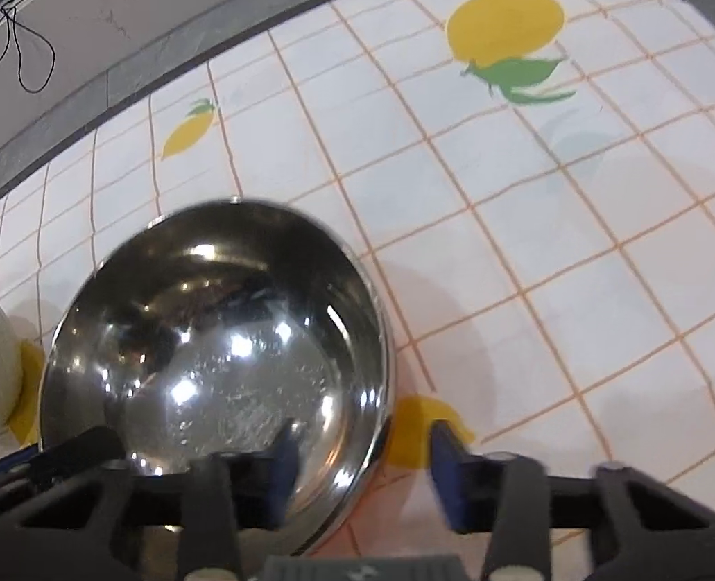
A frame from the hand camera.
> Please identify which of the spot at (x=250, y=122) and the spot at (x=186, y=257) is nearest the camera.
the spot at (x=186, y=257)
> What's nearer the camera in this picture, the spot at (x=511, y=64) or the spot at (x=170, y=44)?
the spot at (x=511, y=64)
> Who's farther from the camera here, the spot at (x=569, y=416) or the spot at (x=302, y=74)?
the spot at (x=302, y=74)
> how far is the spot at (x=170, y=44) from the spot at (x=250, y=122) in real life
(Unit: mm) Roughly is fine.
~1059 millimeters
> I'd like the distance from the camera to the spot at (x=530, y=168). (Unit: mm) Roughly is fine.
~221 millimeters
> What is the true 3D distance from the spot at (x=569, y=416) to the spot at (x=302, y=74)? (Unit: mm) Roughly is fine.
~237 millimeters
